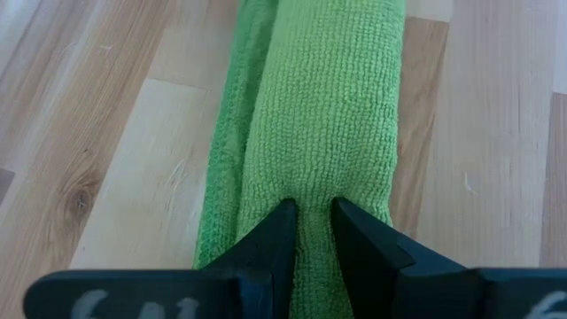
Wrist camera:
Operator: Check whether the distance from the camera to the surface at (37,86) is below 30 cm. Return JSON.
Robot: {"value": true}
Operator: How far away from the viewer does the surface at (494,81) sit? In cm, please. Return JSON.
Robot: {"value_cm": 10.6}
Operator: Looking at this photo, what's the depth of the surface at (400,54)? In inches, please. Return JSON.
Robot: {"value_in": 4.2}
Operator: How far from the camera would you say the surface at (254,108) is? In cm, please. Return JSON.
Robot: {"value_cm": 10.8}
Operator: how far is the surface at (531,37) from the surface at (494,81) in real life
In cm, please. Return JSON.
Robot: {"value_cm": 2.3}
